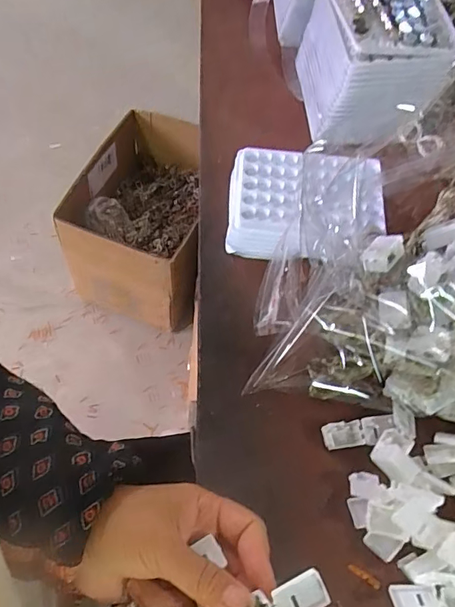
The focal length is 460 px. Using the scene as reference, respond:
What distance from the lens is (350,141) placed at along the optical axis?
48.4 centimetres

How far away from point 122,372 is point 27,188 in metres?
0.674

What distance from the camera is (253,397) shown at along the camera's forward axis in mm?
354

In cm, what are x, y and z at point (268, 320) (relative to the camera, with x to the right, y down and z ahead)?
(2.6, 1.4, 32.6)

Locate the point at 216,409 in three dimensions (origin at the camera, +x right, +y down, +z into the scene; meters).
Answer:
(-0.011, 0.084, 0.350)

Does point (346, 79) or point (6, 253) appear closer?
point (346, 79)

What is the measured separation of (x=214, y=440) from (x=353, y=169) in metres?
0.259

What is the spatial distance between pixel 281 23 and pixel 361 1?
0.143 meters

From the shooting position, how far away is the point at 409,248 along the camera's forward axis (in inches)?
13.77

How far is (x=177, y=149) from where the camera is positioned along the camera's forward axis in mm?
1241

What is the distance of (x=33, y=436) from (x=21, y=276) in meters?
1.057

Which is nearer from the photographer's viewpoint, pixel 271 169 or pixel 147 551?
pixel 147 551

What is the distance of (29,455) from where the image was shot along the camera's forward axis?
0.261 meters

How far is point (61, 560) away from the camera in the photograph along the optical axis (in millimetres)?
231

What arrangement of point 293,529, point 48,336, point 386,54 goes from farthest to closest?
point 48,336 > point 386,54 > point 293,529

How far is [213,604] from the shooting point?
0.737 ft

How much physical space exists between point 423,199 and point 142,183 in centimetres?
87.9

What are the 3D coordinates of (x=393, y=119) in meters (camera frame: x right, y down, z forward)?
(0.150, -0.169, 0.469)

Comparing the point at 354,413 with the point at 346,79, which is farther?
the point at 346,79

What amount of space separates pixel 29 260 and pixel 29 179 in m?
0.297

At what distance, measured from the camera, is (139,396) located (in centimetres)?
108.8

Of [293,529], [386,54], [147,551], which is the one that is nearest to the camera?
[147,551]

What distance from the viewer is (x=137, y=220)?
1079mm
